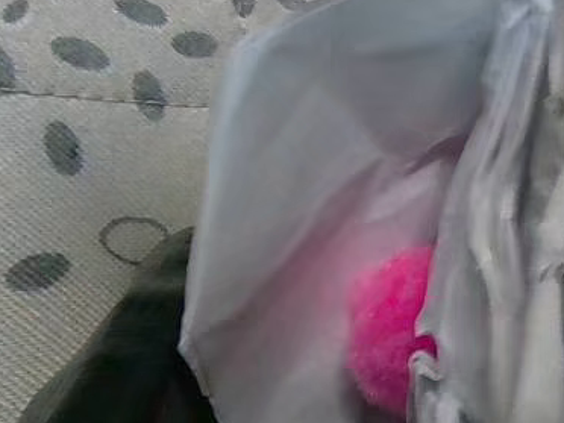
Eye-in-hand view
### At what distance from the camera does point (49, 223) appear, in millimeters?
Approx. 89 millimeters.

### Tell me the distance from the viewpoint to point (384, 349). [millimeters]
Approx. 86 millimeters.

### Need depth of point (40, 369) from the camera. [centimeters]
Approx. 7.9 centimeters.

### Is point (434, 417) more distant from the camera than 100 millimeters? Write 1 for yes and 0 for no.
0

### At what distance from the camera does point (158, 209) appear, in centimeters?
Approx. 9.4 centimeters.

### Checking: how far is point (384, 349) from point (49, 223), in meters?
Approx. 0.050 meters.

